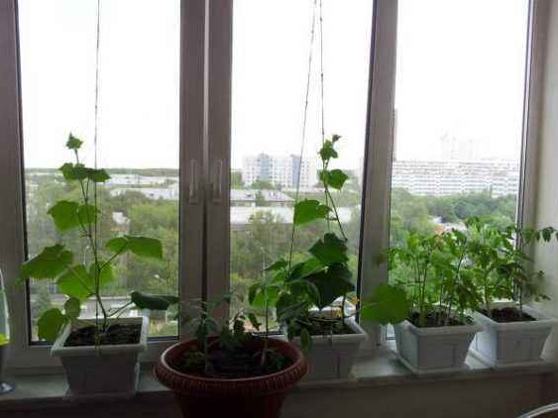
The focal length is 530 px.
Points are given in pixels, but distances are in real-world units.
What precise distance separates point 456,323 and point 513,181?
0.66 metres

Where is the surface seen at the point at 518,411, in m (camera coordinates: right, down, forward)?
(0.91, 0.77, 2.01)

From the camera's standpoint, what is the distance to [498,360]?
1903 millimetres

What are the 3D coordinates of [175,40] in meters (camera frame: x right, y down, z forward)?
(-0.35, -0.57, 1.79)

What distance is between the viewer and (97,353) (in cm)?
155

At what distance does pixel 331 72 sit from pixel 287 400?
115 centimetres

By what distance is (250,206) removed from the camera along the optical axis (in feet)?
6.20

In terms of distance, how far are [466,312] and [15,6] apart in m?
1.90

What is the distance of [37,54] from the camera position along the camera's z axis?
1.72 meters

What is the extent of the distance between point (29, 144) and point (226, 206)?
0.68m

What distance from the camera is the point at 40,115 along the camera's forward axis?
1742 mm

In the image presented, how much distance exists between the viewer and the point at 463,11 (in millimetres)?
2002

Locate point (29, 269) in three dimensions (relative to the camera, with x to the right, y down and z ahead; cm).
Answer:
(-72, 18, 153)

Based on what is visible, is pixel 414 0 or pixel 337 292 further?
pixel 414 0

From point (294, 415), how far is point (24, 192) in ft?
3.87

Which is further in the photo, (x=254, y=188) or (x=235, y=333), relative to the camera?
(x=254, y=188)

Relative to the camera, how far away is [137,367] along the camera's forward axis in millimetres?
1707

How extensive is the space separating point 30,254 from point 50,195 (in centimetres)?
21

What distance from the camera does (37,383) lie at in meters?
1.73

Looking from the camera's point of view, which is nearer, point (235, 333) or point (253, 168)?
point (235, 333)

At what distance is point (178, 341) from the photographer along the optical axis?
1882 millimetres
